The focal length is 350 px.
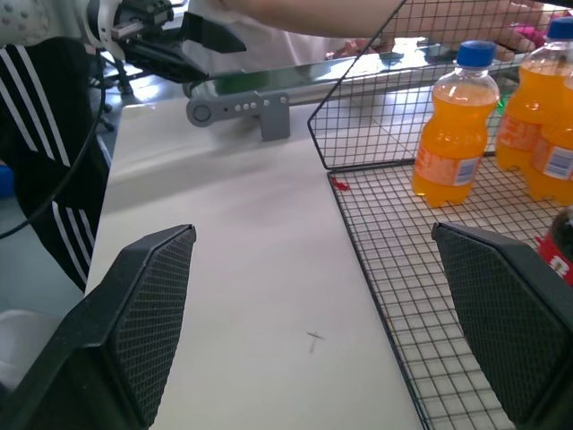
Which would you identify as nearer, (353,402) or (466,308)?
(466,308)

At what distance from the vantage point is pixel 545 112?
1.184 feet

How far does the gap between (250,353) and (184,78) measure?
0.914 ft

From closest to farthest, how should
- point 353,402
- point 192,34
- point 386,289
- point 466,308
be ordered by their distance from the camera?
point 466,308 < point 353,402 < point 386,289 < point 192,34

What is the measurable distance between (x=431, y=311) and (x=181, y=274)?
255mm

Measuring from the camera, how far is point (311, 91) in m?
0.494

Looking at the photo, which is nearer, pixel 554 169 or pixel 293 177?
pixel 554 169

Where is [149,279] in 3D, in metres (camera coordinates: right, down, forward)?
(-0.026, 0.013, 0.070)

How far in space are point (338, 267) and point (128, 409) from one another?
0.277 metres

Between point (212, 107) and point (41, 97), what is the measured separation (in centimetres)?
43.2

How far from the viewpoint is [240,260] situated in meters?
0.341

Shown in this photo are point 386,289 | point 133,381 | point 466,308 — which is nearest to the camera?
point 133,381

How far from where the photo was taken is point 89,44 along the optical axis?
1.171 feet

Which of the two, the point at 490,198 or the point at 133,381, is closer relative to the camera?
the point at 133,381

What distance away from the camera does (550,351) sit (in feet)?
0.196

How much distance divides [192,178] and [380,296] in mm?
278

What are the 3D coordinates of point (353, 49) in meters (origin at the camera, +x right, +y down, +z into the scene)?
(0.137, -0.321, 0.688)

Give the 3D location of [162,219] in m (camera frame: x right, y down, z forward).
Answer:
(-0.135, 0.005, 0.396)

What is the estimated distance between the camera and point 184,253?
92 mm

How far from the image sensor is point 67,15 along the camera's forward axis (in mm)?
335

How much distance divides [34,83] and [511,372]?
2.700 feet

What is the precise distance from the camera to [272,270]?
0.329 meters

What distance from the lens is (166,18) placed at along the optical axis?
35.8 centimetres
